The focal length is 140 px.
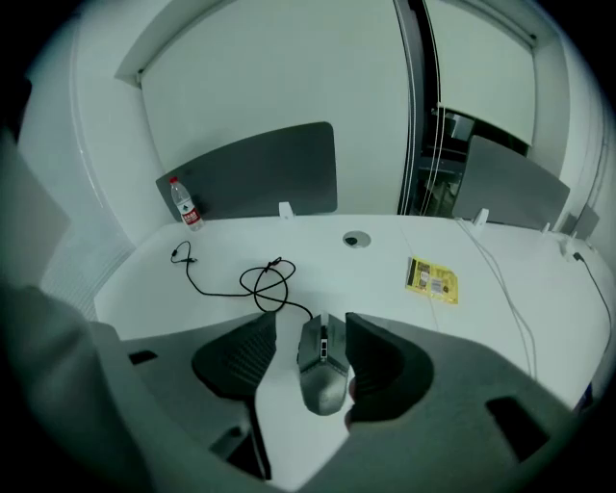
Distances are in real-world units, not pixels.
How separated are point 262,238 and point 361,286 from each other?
285 mm

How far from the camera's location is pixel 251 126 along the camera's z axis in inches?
17.25

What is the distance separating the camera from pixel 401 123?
13.79 inches

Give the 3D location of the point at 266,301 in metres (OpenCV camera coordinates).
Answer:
(-0.077, 0.106, 0.241)

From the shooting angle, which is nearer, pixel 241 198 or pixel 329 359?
pixel 329 359

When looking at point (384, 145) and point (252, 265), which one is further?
point (384, 145)

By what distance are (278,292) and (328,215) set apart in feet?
0.926

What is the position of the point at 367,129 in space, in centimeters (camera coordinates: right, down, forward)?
(19.2, -37.7, 39.1)

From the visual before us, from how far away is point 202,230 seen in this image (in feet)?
1.618

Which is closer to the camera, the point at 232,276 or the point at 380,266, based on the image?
the point at 380,266

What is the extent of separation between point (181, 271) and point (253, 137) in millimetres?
417

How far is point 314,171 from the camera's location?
1.136ft

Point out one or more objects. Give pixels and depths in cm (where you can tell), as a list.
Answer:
- grey computer mouse (322,371)
- white desk (385,266): 26.2 cm

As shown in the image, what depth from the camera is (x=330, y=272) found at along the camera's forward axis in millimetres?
272

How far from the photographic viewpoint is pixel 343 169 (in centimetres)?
49.7

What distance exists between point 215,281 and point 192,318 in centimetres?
9.4

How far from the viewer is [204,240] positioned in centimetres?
43.6

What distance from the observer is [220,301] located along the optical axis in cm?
24.9
